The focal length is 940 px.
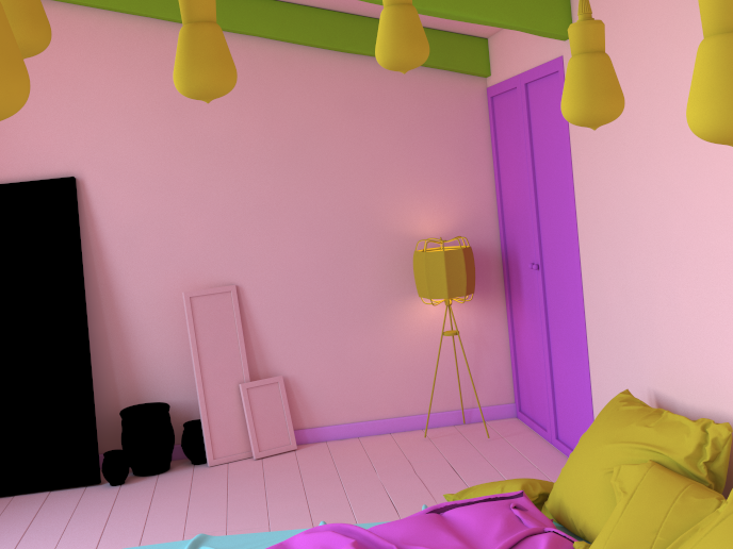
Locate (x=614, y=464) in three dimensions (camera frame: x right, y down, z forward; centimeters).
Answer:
(107, 83, 420)

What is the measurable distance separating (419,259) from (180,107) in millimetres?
2099

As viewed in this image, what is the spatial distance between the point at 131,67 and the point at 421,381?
3.24 meters

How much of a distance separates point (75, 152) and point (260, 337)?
195 centimetres

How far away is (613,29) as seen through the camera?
4.87 meters

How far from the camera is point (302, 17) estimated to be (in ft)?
22.6

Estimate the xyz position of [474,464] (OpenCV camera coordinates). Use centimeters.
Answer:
(72, 127, 640)

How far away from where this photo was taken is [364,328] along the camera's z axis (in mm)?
7281

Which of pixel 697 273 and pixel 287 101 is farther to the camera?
pixel 287 101

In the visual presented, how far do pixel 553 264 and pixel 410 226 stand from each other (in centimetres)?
137

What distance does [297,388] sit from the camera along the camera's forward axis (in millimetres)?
7248

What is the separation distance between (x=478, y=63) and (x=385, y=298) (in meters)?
1.92

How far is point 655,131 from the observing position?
453cm

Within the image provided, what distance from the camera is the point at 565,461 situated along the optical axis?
6292 mm

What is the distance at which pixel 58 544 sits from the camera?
557 cm

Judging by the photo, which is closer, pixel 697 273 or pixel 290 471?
pixel 697 273

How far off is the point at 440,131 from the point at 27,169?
10.2 feet

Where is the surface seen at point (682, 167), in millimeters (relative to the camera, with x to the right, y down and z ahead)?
(1423, -485, 4316)

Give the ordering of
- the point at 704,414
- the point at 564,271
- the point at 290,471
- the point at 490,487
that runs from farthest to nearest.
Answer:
the point at 290,471 → the point at 564,271 → the point at 490,487 → the point at 704,414

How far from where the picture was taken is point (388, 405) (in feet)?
24.1

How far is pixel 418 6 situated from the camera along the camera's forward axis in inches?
208

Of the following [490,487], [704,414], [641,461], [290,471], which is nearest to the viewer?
[641,461]
